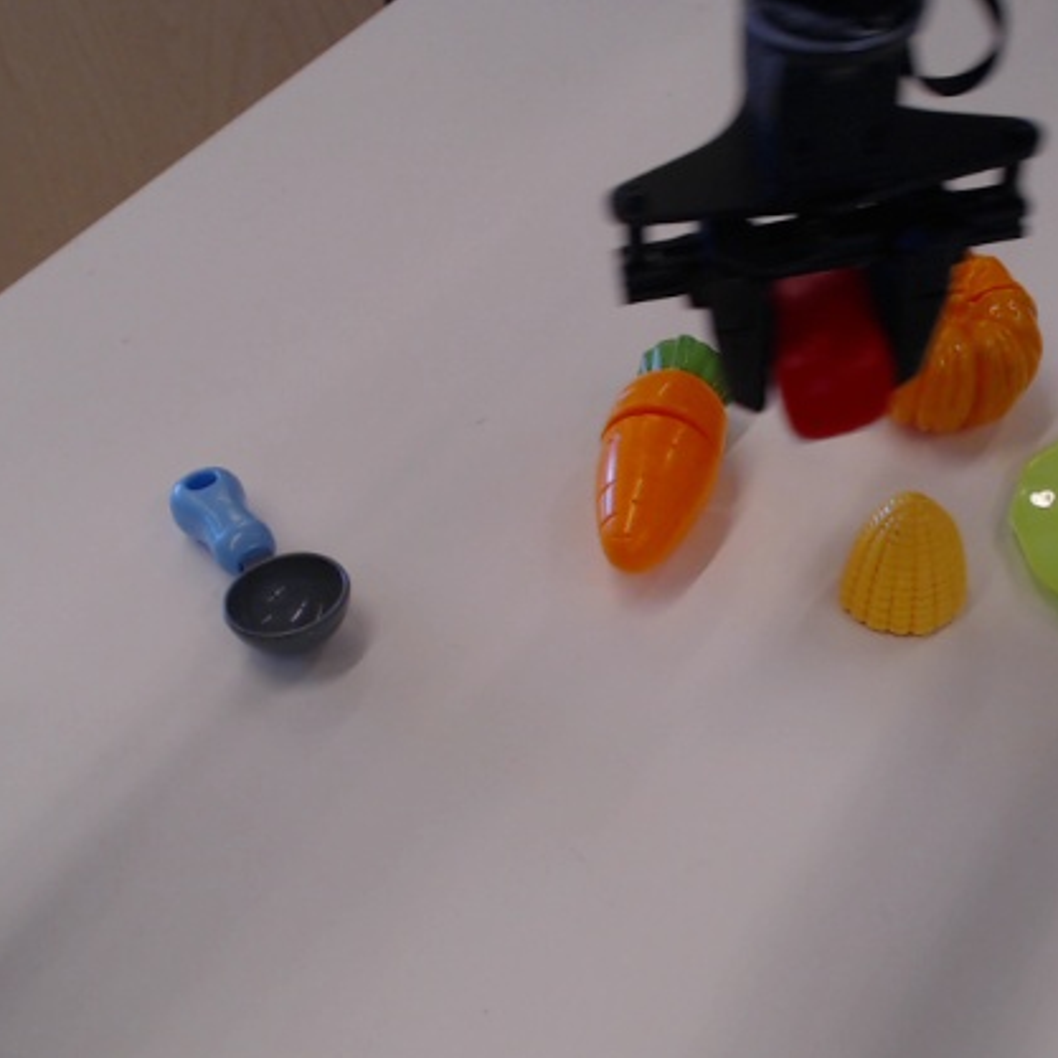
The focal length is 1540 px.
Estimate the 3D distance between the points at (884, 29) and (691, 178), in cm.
6.3
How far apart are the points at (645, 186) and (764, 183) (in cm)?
2.8
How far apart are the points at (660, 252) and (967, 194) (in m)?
0.079
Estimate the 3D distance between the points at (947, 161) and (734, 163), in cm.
5.1
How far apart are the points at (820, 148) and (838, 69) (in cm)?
2.8
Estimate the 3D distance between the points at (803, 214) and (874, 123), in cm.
2.8
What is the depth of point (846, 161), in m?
0.354
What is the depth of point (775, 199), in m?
0.364
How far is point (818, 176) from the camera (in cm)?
35.6
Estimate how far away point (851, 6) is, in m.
0.315
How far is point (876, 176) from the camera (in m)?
0.359
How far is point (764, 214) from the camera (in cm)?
36.4
